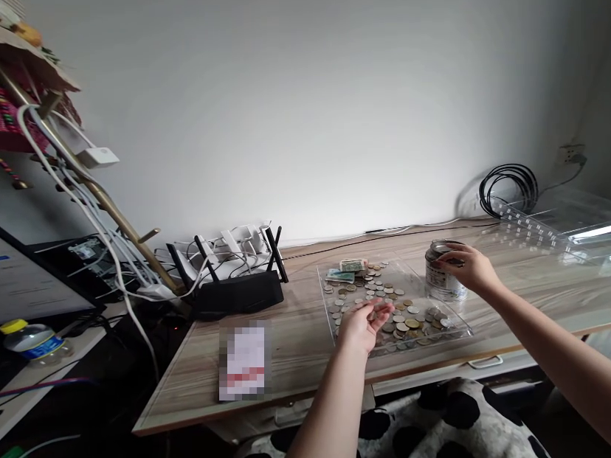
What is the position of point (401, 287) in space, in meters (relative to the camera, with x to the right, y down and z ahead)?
(0.245, 0.199, 0.568)

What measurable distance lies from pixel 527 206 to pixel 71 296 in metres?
1.54

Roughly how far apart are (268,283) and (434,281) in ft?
1.37

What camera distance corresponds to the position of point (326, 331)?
48.4 cm

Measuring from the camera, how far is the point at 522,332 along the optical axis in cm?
30.2

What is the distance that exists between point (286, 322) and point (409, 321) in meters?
0.27

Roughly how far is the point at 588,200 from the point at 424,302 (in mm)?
953

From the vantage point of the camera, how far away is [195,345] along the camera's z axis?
1.734ft

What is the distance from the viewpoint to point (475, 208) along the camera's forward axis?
0.91 m

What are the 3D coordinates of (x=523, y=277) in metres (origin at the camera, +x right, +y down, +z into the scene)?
(0.549, 0.165, 0.520)

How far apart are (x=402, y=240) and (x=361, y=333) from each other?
555 mm

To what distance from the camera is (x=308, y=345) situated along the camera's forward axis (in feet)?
1.52

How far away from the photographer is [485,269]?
14.23 inches

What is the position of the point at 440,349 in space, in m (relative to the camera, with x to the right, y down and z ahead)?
(0.243, 0.288, 0.397)

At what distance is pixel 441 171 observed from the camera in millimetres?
1107

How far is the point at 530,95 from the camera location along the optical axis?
71.4cm

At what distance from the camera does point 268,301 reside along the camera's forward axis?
586 mm

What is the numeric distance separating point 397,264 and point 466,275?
29.9 centimetres
